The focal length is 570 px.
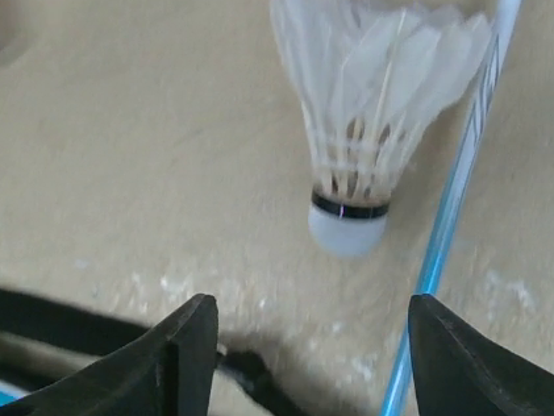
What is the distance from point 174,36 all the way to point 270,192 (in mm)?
68

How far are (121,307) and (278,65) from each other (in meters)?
0.115

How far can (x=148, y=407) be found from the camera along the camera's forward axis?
88mm

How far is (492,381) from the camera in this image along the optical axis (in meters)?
0.085

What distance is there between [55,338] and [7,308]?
2.6 cm

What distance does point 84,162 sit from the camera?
0.234m

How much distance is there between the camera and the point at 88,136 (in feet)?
0.763

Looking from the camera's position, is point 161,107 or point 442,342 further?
point 161,107

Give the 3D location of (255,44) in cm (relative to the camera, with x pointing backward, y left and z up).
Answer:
(-21.2, 0.7, 5.9)

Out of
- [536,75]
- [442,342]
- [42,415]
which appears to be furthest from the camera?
[536,75]

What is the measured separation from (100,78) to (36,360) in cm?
12.0

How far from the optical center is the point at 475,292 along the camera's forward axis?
19.9 cm

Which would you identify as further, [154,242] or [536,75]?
[154,242]

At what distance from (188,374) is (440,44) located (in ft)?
0.333

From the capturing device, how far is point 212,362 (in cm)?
14.1

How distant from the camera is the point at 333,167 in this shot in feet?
0.576

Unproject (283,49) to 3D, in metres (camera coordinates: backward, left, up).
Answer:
(-0.169, -0.002, 0.045)

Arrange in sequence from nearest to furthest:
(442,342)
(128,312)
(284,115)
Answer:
1. (442,342)
2. (284,115)
3. (128,312)

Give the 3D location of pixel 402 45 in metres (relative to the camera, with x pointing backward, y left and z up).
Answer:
(-0.146, -0.032, 0.041)

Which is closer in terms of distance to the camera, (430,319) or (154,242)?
(430,319)

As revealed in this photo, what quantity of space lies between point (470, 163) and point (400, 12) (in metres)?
0.054

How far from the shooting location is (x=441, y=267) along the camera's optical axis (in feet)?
0.594

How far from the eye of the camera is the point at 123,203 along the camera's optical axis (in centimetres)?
23.2
